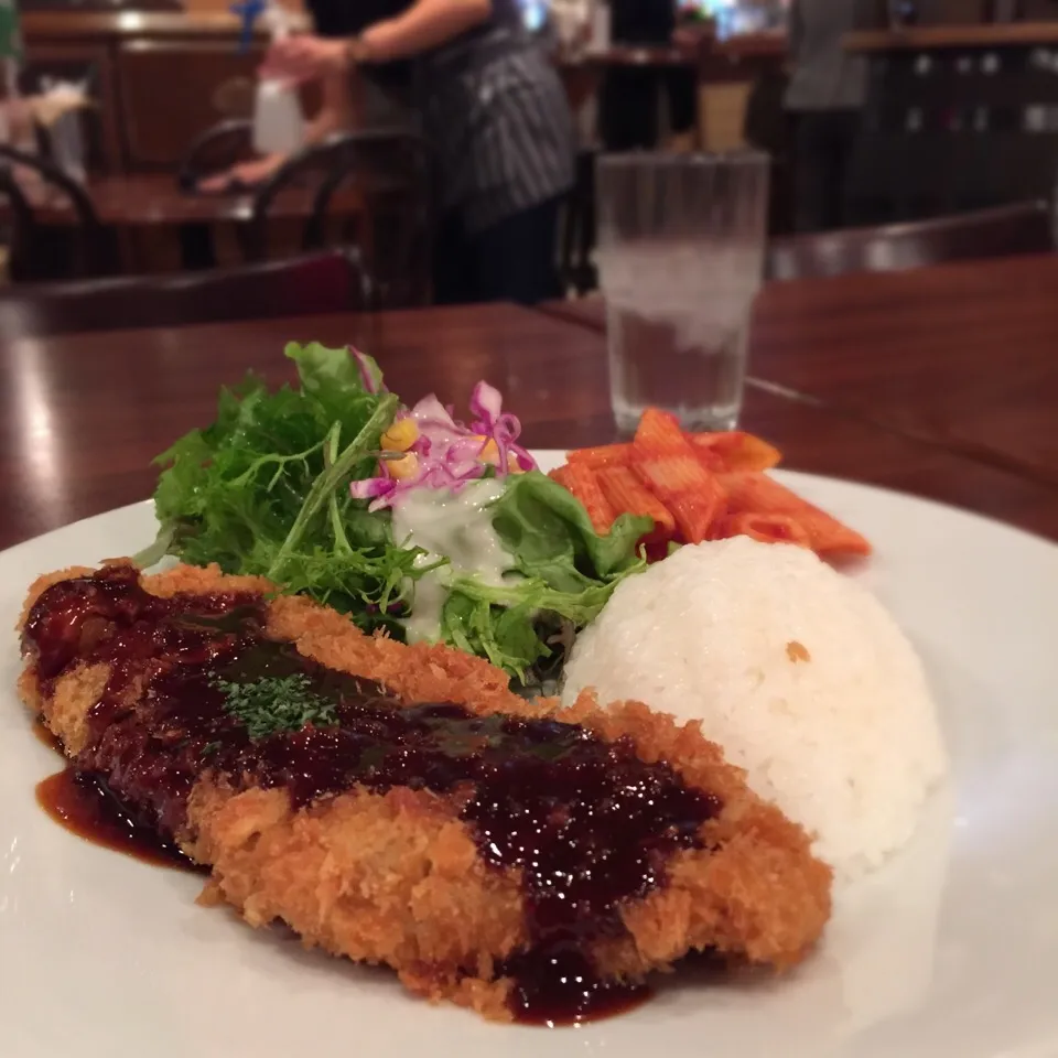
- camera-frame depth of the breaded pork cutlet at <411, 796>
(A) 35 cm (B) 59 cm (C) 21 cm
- (A)
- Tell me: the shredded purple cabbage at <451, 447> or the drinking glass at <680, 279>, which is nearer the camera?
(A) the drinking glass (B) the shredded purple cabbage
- (B)
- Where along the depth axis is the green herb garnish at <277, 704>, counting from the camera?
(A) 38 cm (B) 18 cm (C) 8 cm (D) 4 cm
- (A)
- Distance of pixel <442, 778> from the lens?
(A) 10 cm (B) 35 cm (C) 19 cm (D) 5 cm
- (B)
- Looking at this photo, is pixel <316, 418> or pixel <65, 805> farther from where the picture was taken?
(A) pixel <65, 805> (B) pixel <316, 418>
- (B)
